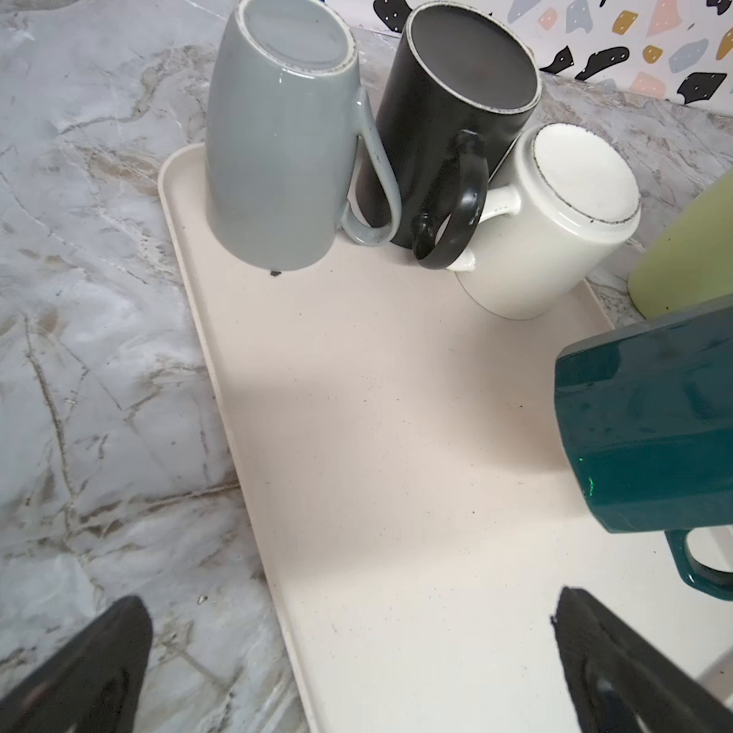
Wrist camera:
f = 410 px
If the upside-down white ceramic mug swapped spots with whatever lies at the centre of the frame, would the upside-down white ceramic mug head left or right?
Options: left | right
left

To tow the upside-down white ceramic mug toward the nearer side edge of the picture, do you pull it right?
Options: no | yes
yes

